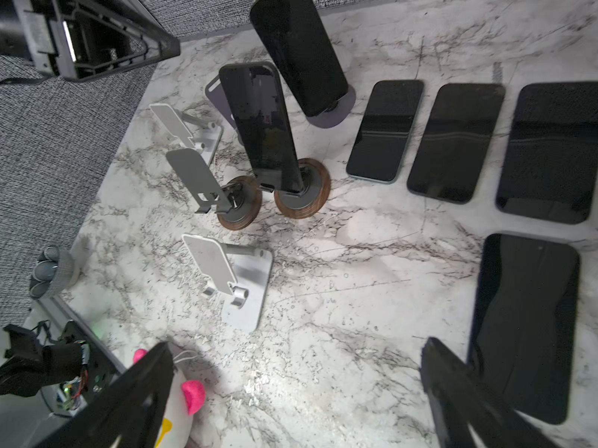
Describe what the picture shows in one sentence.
Several dark phones lie flat on a white marble-patterned surface beside a group of stands, two of which hold phones upright, with dark gripper fingers at the bottom edge.

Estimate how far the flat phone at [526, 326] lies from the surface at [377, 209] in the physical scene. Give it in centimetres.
17.6 cm

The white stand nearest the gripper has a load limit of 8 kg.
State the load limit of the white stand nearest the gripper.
8 kg

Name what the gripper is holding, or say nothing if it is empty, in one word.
Nothing

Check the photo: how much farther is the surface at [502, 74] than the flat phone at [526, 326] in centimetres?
7.0 cm

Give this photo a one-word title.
Phones

